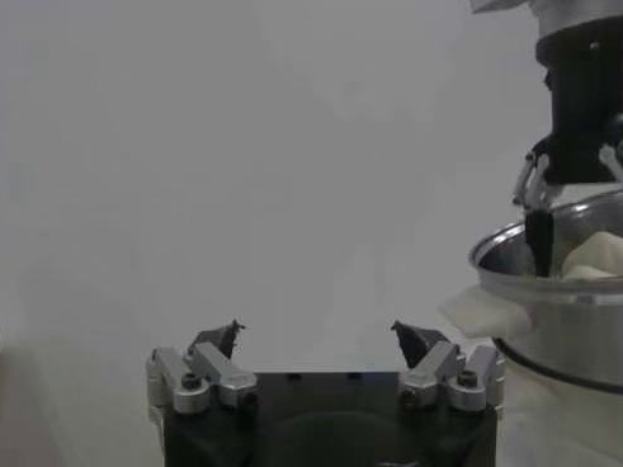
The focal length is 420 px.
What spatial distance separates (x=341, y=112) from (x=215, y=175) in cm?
21.2

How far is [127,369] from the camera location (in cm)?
64.2

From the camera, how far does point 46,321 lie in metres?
0.619

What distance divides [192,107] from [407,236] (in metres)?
0.381

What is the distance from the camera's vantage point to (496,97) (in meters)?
0.648

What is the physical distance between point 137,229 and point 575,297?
555 millimetres

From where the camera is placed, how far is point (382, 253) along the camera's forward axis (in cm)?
66.2

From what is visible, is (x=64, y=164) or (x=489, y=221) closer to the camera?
(x=64, y=164)

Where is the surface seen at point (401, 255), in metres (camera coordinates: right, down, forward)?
(0.142, 0.035, 0.665)

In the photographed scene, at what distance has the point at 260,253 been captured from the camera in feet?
2.106

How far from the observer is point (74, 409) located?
642 mm

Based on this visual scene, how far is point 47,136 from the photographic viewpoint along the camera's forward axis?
1.928 ft

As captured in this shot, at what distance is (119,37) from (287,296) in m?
0.452

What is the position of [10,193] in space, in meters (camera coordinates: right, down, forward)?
(-0.441, -0.059, 0.591)

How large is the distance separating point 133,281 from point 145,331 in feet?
0.269

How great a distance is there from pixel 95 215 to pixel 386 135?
0.453 meters

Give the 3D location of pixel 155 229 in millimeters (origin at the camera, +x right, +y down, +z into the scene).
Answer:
(-235, -7, 620)

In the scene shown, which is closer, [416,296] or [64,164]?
[64,164]

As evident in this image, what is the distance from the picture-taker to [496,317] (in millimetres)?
297

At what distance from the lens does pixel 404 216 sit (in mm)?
658
